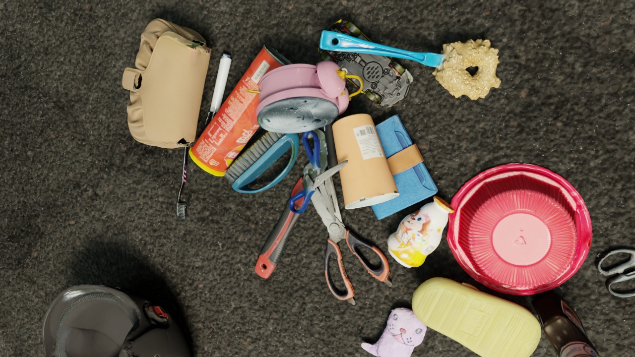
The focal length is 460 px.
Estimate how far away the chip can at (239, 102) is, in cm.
72.8
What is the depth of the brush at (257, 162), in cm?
73.5
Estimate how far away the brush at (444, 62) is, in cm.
62.8
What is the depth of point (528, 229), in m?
0.597
